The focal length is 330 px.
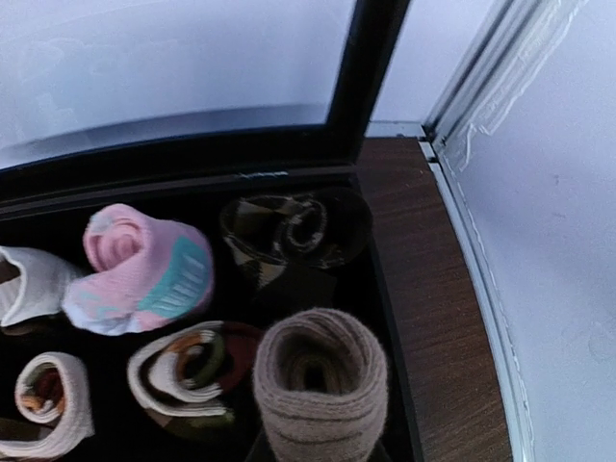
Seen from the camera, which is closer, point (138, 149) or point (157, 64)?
point (138, 149)

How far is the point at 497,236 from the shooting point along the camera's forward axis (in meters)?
0.317

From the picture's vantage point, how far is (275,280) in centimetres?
17.2

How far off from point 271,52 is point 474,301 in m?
0.265

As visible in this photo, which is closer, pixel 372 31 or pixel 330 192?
pixel 372 31

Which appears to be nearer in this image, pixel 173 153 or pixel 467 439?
pixel 173 153

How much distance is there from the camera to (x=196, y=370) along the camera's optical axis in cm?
13.4

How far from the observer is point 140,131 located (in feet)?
0.825

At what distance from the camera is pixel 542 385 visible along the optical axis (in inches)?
9.83

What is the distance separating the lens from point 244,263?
177 mm

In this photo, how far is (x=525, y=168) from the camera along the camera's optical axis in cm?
26.7

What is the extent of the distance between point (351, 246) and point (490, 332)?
0.198m

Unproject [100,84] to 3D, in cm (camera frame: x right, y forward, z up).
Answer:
(-16.1, 19.5, 11.0)

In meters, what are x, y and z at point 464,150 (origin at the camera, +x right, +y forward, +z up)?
(0.177, 0.346, 0.091)

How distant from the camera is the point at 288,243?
0.168m

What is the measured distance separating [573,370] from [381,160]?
27.7cm

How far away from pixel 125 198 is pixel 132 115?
0.107 meters
